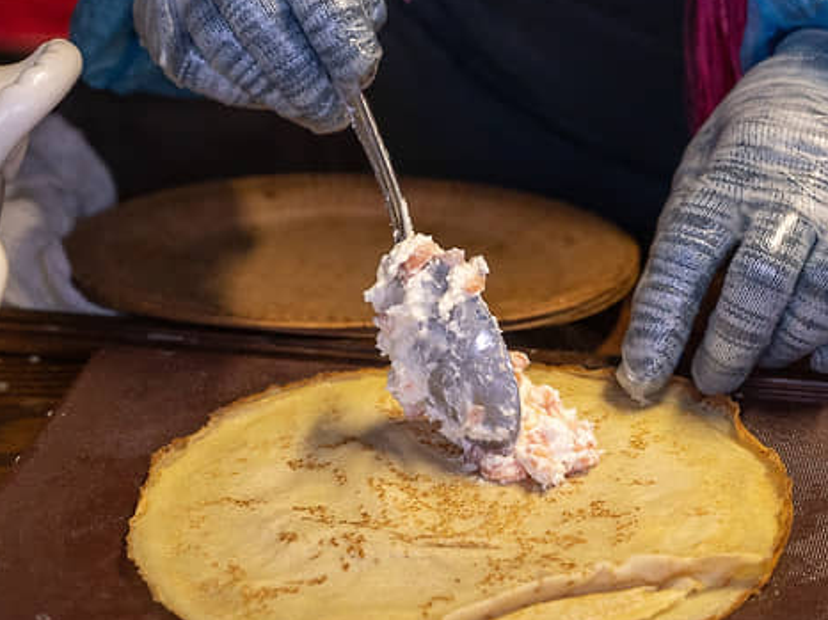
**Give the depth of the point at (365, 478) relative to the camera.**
76.7 cm.

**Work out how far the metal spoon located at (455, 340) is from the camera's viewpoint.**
75.9 cm.

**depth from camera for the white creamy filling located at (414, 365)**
77.0 cm.

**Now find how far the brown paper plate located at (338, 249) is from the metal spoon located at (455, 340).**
22.4 cm.

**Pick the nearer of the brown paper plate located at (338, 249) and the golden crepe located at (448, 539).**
The golden crepe.

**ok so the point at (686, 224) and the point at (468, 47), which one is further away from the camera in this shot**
The point at (468, 47).

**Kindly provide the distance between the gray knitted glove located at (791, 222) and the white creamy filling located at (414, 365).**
14.2 cm.

